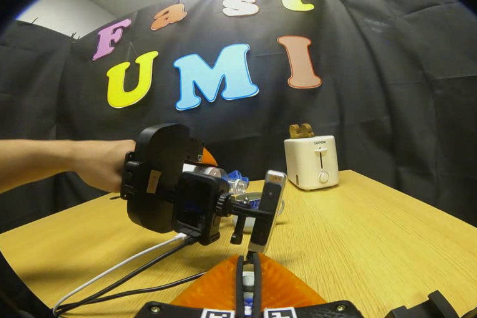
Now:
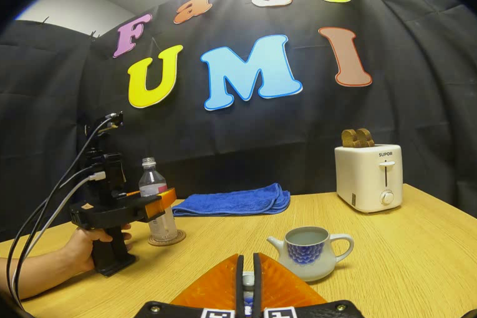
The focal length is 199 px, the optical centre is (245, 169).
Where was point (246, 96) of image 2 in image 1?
[211, 98]
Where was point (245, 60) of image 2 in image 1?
[211, 66]
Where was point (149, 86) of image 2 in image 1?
[126, 88]
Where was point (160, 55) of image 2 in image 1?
[137, 59]
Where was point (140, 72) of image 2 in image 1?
[118, 75]
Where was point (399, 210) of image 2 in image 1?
[337, 188]
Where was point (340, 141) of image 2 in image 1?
[288, 134]
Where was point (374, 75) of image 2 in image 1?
[324, 78]
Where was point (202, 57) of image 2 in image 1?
[175, 63]
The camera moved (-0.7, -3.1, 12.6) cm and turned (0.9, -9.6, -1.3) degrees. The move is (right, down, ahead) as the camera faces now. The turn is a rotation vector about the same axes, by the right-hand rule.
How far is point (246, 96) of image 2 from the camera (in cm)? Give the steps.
Same point in image 1: (211, 98)
Lens distortion: too large to triangulate
Depth by eye ~ 64.3 cm
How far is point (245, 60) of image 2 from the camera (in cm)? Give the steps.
Same point in image 1: (211, 66)
Lens distortion: too large to triangulate
Depth by eye ~ 63.5 cm
